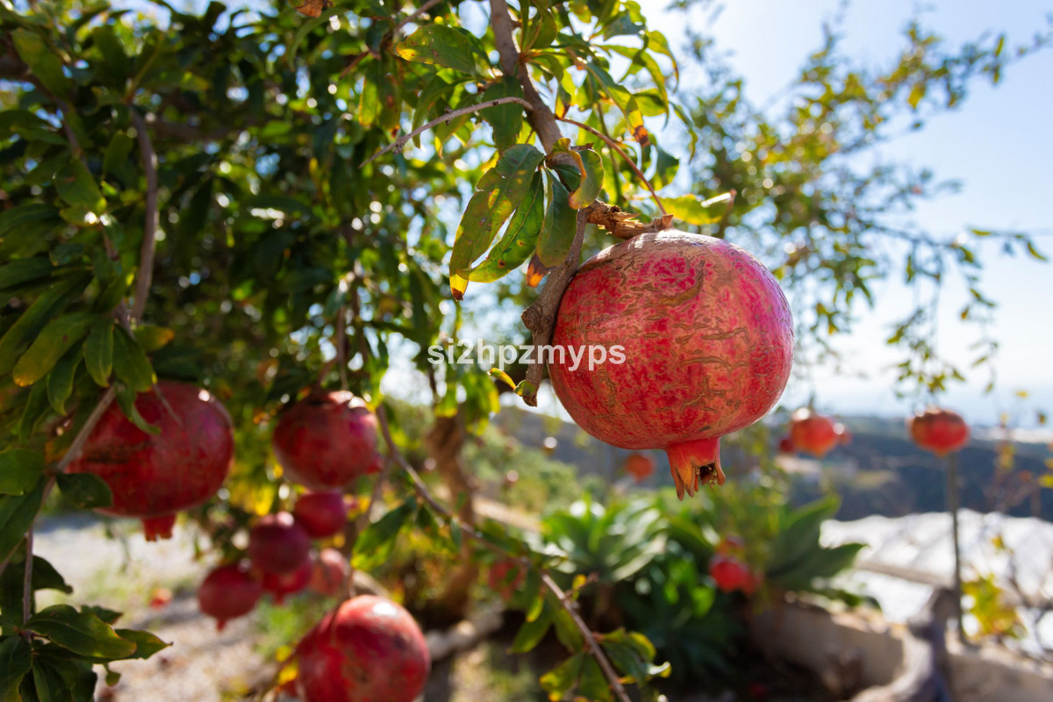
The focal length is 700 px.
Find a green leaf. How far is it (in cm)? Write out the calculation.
Position in the image: (493, 204)
Edge pixels: (451, 273), (530, 146)
Span in the image = √((530 - 451)² + (273 - 146)²) = 150 px
Physical span ≈ 5.8 cm
Depth = focal length × physical span / span in the image = 700 × 5.8 / 150 = 27.1 cm
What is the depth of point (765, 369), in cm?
28.8
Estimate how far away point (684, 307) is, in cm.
27.9
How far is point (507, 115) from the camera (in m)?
0.325
